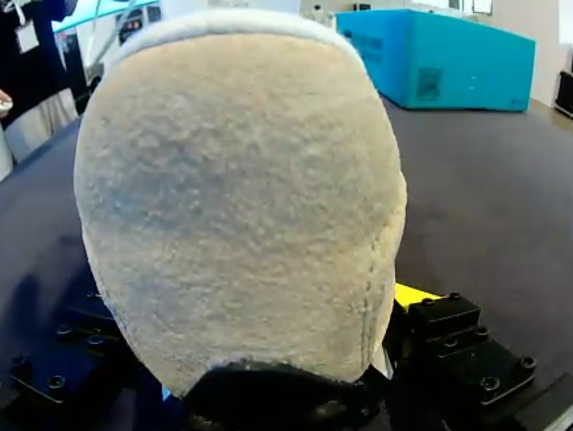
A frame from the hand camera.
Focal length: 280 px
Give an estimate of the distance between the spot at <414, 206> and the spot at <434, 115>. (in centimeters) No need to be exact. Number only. 22
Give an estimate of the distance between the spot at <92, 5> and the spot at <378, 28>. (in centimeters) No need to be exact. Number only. 186
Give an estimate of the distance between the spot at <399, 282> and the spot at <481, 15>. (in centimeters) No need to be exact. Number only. 609
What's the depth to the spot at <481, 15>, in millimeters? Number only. 3227
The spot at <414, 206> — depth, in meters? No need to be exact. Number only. 0.18
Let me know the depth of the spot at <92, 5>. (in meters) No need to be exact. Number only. 1.05
